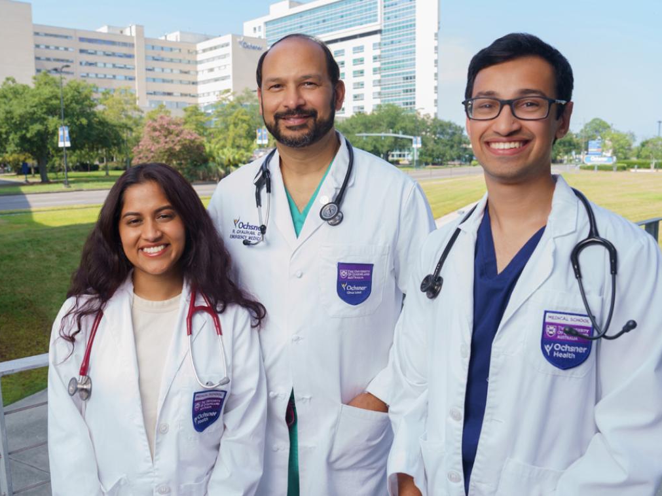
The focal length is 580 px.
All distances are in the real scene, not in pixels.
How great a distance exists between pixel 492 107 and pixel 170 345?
1151mm

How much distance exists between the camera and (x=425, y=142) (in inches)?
2618

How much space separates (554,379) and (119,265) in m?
1.35

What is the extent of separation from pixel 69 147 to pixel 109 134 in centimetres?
251

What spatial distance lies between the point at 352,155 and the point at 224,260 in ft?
2.06

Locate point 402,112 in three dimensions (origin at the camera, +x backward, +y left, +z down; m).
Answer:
(-65.07, -8.03, -15.22)

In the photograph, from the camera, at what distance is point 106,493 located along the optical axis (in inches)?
67.0

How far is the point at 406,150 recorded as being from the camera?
75220 mm

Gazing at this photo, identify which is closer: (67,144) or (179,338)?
(179,338)

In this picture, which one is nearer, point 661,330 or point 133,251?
point 661,330

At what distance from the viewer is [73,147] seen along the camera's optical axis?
34.3m

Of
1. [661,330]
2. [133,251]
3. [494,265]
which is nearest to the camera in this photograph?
[661,330]

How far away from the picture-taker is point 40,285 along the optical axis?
8.27 m

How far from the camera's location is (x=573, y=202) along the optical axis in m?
1.42

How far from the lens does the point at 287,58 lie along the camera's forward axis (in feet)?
6.78

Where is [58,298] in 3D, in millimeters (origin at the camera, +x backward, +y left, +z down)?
(-8054, 3738, 687)

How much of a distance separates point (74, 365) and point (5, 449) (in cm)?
53

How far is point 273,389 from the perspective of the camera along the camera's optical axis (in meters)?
1.97

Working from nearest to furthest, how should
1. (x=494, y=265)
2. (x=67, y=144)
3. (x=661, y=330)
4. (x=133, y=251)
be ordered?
(x=661, y=330)
(x=494, y=265)
(x=133, y=251)
(x=67, y=144)

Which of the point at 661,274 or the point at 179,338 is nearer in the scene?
the point at 661,274

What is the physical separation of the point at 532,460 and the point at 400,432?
15.6 inches

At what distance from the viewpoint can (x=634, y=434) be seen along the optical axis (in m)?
1.26

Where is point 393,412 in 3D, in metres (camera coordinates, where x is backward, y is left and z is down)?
(-1.71, -0.19, 0.49)
